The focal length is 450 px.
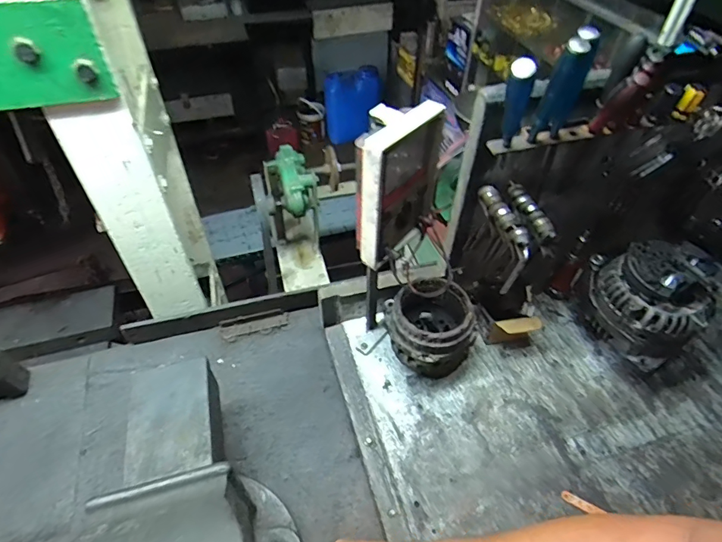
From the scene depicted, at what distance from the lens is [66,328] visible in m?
1.019

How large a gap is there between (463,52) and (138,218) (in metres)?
1.032

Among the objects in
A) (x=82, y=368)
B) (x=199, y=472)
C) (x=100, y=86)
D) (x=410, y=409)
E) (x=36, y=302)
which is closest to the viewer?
(x=199, y=472)

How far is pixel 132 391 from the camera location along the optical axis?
0.581m

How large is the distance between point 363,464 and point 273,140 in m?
2.235

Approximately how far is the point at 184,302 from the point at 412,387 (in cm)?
50.4

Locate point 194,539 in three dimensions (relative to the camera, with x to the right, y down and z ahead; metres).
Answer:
(-0.144, 0.232, 0.385)

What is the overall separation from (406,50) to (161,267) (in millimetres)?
1267

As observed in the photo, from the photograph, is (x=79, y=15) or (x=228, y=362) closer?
(x=79, y=15)

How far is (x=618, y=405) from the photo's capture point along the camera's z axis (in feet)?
2.302

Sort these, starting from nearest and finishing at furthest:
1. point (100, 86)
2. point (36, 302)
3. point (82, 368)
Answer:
1. point (100, 86)
2. point (82, 368)
3. point (36, 302)

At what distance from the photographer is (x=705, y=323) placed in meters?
0.614

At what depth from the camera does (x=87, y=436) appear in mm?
694

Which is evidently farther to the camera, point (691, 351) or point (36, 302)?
point (36, 302)

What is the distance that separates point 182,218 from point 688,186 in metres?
1.042

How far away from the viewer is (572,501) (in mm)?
610

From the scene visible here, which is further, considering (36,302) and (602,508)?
(36,302)

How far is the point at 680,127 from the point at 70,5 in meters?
0.775

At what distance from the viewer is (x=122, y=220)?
75.0cm

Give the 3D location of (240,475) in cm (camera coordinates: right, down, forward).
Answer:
(-17.6, 29.9, 65.1)

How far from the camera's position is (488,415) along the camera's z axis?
2.261 feet

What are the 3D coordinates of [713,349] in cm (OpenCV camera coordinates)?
(60.7, 13.5, 76.9)

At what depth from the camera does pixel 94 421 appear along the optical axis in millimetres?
710
